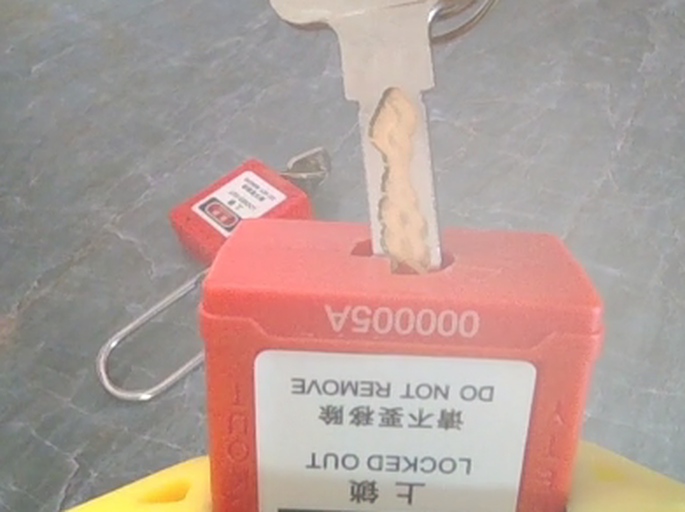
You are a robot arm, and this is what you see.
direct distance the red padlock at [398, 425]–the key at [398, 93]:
34 mm
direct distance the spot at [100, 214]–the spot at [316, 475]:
272 mm
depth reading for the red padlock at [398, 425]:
69 mm
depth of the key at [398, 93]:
72 mm
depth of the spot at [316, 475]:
72 mm
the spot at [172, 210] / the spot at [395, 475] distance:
230 mm
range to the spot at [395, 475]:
71 mm
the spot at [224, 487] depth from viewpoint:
73 mm
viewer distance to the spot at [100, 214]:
319 mm
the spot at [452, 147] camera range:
321 mm
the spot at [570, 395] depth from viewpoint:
67 mm
